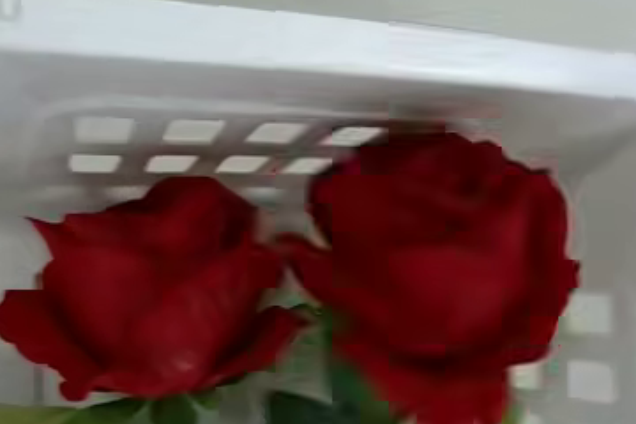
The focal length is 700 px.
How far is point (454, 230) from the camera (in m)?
0.208
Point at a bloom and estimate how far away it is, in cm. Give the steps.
Position in the image: (182, 285)
Edges: (8, 340), (276, 255)
Apparent span = √((276 − 8)² + (340 − 255)²) = 281 px
True span ≈ 8.0 cm
Depth = focal length × true span ÷ apparent span = 700 × 8.0 ÷ 281 = 19.9 cm
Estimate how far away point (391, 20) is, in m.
0.315
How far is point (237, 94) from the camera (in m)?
0.180
